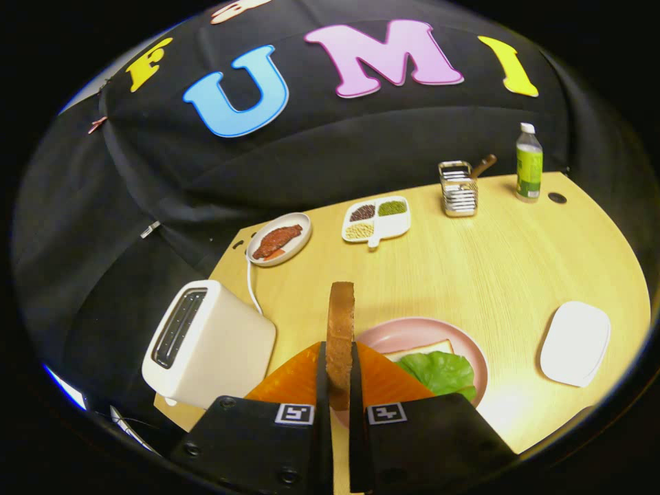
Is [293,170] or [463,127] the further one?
[293,170]

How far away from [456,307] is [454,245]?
0.150m

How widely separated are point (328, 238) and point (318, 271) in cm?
12.4

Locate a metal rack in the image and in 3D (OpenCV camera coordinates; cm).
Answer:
[458, 187], at (25.9, -14.5, 39.3)

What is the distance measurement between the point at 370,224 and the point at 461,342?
347mm

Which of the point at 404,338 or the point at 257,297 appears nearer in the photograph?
the point at 404,338

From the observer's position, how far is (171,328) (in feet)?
0.786

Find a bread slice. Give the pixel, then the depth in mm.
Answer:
[421, 349], 236 mm

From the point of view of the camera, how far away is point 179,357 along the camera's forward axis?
0.608 ft

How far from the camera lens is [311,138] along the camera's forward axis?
585 mm

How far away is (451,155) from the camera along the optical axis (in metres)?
0.548

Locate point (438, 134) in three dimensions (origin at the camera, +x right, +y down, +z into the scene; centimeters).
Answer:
(30.1, -37.5, 51.2)

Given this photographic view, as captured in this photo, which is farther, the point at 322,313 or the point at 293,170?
the point at 293,170

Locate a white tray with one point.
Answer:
(575, 342)

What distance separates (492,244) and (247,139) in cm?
73.0

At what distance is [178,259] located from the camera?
85.2cm

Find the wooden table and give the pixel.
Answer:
[480,268]

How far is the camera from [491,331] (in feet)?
0.754

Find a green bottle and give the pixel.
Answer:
(529, 163)

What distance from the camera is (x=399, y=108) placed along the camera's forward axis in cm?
48.0

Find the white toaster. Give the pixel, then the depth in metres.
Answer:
[208,342], 0.227 metres

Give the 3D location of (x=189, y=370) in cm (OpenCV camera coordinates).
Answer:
(-16.3, 15.6, 18.0)

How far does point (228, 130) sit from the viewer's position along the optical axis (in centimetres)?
57.6
